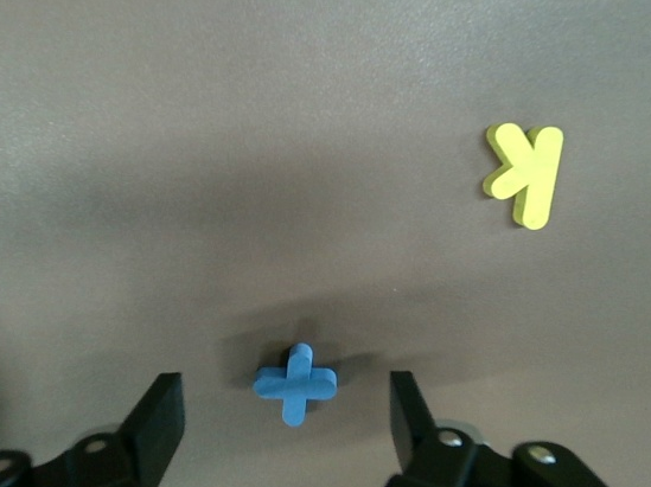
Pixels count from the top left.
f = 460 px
- In the wrist camera, up or down from the end effector centerline, how far is the blue cross-shaped letter (centimetres)?
- 0.2 cm up
